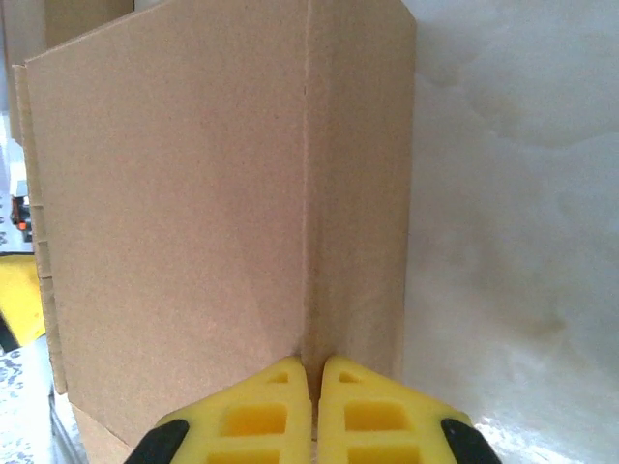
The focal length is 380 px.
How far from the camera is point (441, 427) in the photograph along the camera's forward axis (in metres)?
0.061

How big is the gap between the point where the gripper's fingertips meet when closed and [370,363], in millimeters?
23

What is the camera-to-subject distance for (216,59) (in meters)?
0.096

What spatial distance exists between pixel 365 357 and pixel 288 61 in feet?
0.257

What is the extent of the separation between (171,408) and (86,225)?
77mm

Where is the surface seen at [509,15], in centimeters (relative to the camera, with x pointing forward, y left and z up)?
(9.4, -5.0, 5.5)

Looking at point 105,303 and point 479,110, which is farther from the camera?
point 105,303

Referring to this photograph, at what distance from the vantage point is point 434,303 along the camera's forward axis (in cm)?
11.8

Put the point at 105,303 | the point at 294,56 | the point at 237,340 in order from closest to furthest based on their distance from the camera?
the point at 294,56 → the point at 237,340 → the point at 105,303

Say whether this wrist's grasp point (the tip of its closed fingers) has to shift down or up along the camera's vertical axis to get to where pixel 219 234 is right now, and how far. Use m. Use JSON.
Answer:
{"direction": "up", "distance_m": 0.036}

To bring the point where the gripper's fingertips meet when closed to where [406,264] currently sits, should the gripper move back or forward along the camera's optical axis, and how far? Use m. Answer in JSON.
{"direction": "forward", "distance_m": 0.030}

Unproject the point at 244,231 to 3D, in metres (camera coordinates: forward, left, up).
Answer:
(0.099, 0.017, 0.001)

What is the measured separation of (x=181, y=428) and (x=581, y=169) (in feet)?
0.327

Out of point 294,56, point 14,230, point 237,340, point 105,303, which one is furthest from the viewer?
point 14,230

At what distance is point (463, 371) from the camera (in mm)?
114

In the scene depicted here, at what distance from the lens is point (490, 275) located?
105 millimetres

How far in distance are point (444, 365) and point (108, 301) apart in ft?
0.408

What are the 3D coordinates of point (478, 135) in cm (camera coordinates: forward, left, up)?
(10.3, -4.6, 2.7)

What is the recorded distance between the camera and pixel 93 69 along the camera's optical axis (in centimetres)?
12.8

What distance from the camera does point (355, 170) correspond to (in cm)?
9.2

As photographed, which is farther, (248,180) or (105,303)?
(105,303)

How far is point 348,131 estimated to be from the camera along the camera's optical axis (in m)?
0.088

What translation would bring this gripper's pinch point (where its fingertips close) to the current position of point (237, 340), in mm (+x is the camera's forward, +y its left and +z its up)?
(13, 21, 6)

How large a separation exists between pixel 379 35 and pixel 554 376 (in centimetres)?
9.8

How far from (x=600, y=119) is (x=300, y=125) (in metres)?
0.067

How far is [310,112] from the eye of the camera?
0.081 metres

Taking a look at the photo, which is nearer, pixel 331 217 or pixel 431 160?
pixel 331 217
